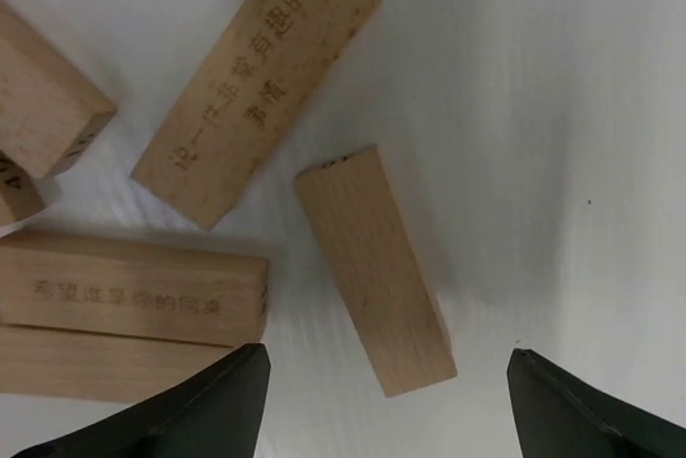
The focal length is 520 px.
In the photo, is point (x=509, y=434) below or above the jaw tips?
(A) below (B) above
(A) below
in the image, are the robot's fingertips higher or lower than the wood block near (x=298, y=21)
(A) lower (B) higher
(A) lower
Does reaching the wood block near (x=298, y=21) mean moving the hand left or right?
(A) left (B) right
(A) left
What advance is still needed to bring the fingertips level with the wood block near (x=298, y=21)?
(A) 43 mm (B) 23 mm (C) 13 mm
(A) 43 mm
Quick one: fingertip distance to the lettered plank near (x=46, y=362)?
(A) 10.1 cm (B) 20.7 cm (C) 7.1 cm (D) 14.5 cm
(A) 10.1 cm
